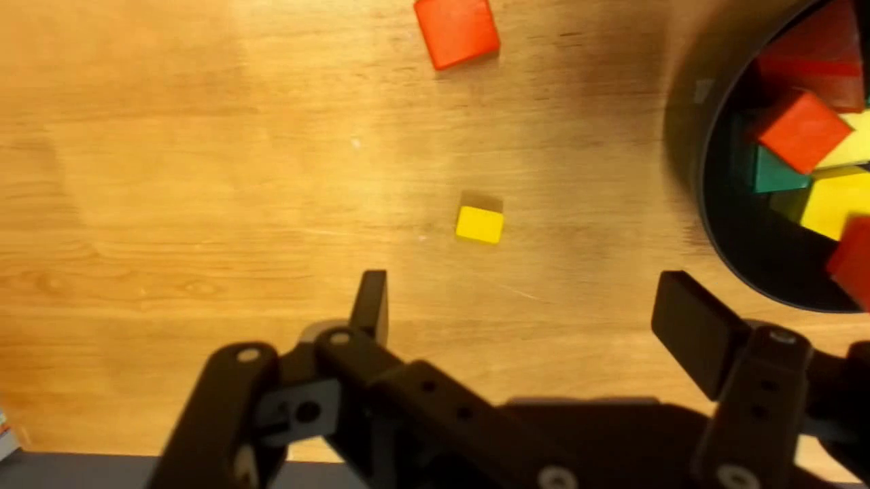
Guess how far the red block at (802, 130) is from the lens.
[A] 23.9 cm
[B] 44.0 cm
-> [A] 23.9 cm
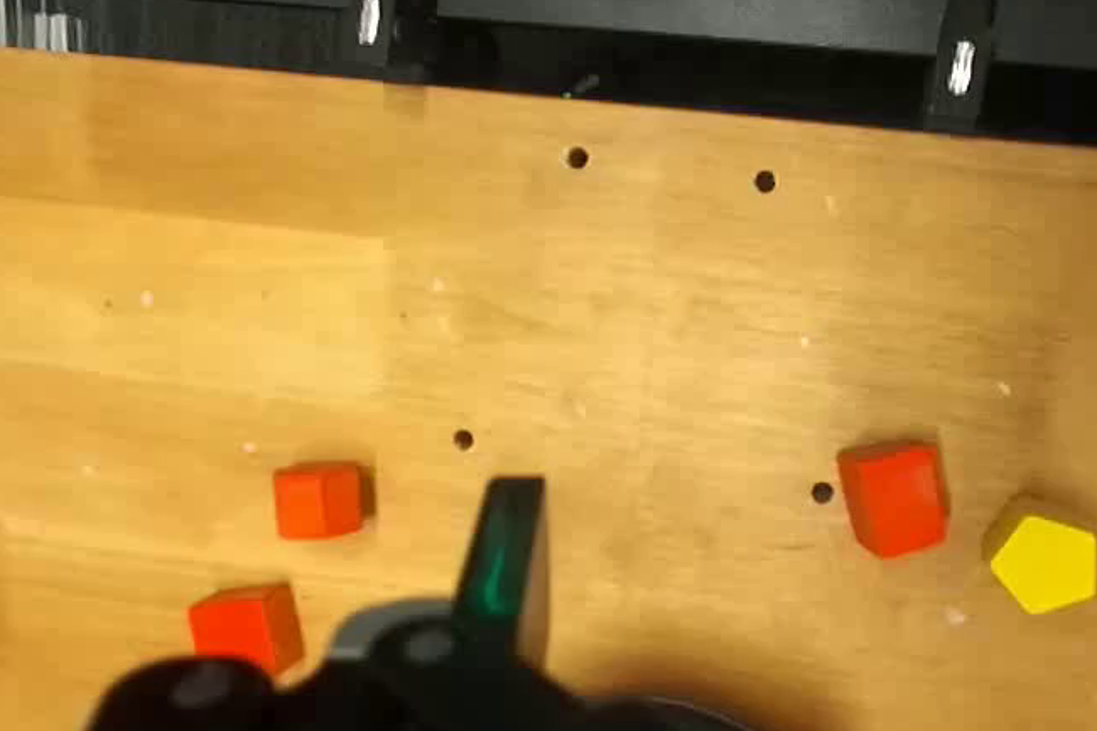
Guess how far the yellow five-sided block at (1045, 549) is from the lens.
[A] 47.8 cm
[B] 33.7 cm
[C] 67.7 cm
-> [A] 47.8 cm
